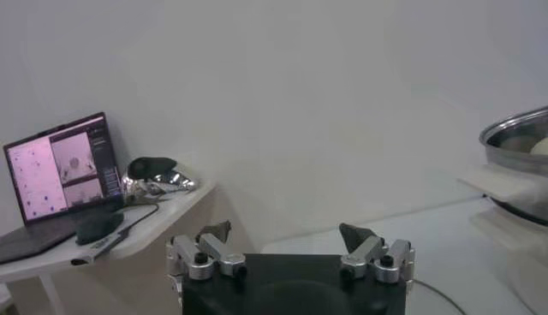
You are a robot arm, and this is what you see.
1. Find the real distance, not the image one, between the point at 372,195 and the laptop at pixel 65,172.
~84.7 centimeters
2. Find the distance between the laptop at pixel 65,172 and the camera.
About 79.6 centimeters.
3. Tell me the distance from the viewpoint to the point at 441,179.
Somewhere near 65.5 centimeters.
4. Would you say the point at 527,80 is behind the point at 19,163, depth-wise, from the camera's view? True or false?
false
